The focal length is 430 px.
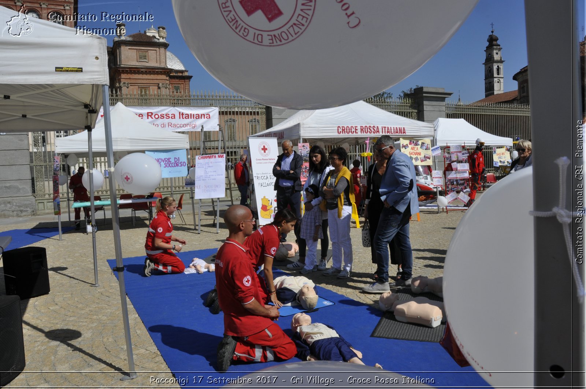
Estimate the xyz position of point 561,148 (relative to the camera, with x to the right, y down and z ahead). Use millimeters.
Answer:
(439, -76, 712)

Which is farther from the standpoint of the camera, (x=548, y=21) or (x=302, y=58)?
(x=302, y=58)

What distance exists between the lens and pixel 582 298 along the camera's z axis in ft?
2.37

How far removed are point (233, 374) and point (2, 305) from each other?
1.87 metres

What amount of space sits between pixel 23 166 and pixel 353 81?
16.0 metres

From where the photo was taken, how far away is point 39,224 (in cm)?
1263

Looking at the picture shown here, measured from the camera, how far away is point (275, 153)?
32.0 ft

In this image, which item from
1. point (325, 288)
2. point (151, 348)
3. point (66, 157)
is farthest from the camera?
point (66, 157)

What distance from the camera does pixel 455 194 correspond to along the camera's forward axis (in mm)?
12086

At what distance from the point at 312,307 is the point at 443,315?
129 cm

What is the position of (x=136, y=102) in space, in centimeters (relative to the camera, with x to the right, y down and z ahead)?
(-523, -308, 1455)

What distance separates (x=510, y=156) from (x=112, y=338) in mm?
16072

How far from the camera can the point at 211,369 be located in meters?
3.36

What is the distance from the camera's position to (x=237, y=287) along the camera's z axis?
3.24 metres

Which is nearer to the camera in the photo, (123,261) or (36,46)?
(36,46)

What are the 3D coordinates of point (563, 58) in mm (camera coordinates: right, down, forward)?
(438, -221, 703)

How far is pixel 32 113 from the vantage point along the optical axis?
5645 mm

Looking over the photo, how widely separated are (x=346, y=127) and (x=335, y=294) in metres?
6.03

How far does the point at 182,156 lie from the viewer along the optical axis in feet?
36.2

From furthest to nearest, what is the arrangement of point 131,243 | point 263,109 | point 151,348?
point 263,109, point 131,243, point 151,348

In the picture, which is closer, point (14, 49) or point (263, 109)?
point (14, 49)

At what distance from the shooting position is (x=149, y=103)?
1465 centimetres

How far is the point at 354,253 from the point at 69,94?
4.97 meters
